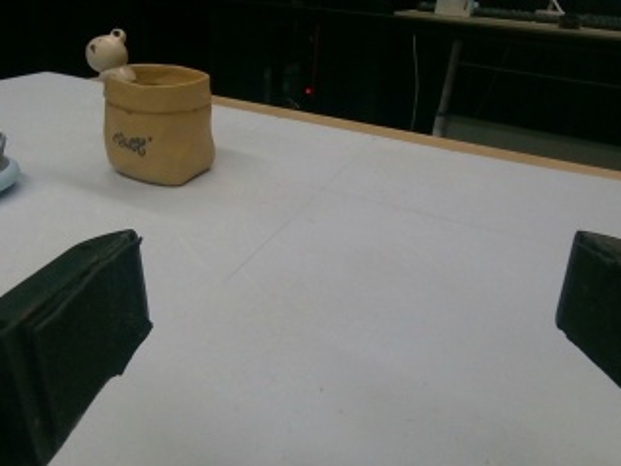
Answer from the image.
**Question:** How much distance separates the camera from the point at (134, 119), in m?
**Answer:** 0.302 metres

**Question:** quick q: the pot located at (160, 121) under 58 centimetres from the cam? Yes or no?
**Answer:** Yes

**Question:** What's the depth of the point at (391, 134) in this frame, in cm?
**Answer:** 51.5 centimetres

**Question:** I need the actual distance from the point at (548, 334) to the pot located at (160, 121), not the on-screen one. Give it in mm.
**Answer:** 278 millimetres

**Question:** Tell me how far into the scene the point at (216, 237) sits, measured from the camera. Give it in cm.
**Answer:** 27.1 centimetres

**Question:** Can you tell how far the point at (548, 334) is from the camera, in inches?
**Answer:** 8.2 inches

